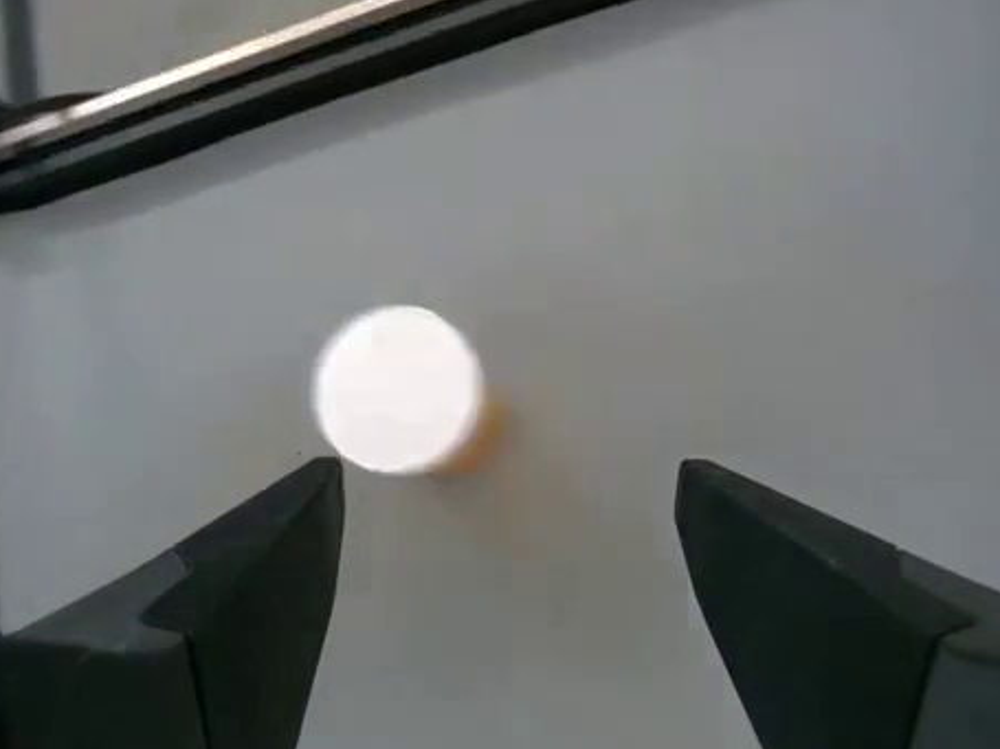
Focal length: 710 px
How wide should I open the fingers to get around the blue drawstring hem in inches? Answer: This photo doesn't show any blue drawstring hem.
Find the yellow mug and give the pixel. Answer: I don't see the yellow mug anywhere in the frame.
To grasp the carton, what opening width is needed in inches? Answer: I can't spot any carton.
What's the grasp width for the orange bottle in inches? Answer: Close to 1.9 inches.
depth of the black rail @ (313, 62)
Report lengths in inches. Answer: The camera is 10.8 inches from the black rail @ (313, 62).
